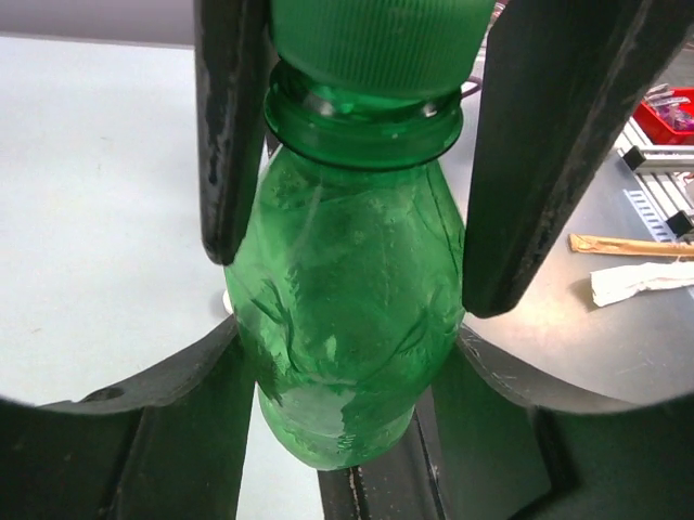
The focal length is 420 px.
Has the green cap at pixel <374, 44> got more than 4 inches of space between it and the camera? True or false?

false

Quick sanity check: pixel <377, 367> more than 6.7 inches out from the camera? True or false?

false

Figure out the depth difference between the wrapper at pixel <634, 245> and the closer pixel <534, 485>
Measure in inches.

around 18.5 inches

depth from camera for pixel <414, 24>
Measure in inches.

around 2.1 inches

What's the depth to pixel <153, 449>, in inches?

around 2.4 inches

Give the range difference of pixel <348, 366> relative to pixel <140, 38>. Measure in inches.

around -19.7 inches

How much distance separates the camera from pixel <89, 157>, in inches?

around 17.1 inches

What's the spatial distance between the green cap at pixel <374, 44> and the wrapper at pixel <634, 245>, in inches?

around 23.6 inches

